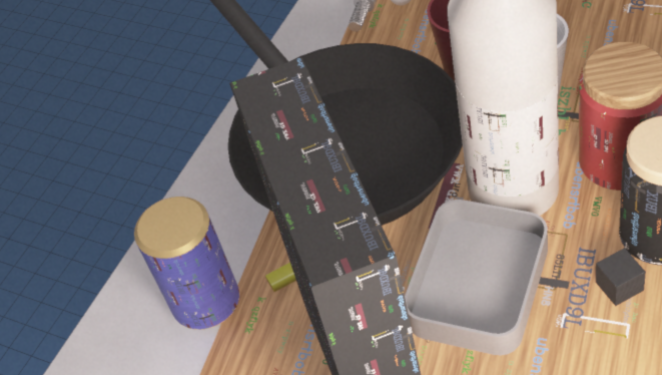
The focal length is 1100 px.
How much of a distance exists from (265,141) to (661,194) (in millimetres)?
352

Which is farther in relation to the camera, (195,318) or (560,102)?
(560,102)

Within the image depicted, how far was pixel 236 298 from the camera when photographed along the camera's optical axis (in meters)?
1.03

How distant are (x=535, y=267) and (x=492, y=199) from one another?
86 mm

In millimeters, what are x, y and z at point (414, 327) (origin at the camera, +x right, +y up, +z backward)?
(73, -123, -970)

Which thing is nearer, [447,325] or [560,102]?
[447,325]

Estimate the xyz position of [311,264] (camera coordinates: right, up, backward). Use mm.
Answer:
(-12, -47, -681)

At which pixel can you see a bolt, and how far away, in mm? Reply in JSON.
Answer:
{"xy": [362, 8], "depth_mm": 1240}

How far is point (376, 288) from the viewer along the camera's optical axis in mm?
691

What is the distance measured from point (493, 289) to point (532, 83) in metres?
0.20

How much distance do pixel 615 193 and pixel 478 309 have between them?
18.3 centimetres

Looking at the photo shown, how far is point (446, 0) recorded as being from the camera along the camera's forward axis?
44.72 inches

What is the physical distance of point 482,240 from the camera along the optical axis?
103.1cm

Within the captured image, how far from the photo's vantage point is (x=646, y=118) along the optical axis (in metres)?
0.96

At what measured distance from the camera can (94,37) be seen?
7.609ft

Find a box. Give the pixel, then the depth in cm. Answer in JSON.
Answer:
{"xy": [334, 246], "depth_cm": 68.6}

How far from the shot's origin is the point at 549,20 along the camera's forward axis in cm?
87.0

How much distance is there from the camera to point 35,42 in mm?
2340
